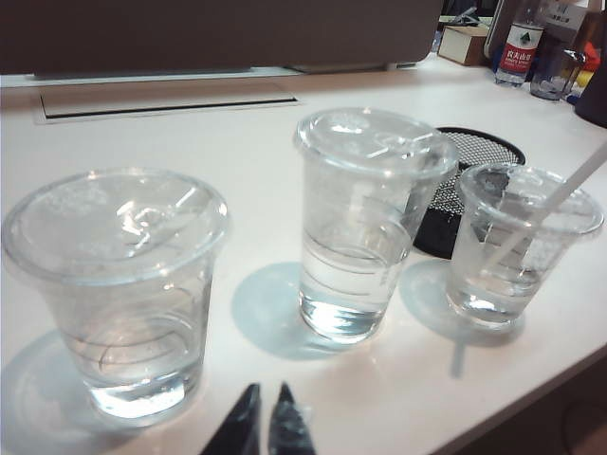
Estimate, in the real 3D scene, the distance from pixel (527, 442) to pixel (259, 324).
105.7 cm.
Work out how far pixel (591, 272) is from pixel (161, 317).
40.8 cm.
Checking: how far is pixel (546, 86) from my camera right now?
94.5 cm.
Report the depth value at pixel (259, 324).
31.8 cm.
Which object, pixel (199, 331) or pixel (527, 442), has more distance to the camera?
Pixel (527, 442).
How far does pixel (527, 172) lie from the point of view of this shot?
32.7 cm.
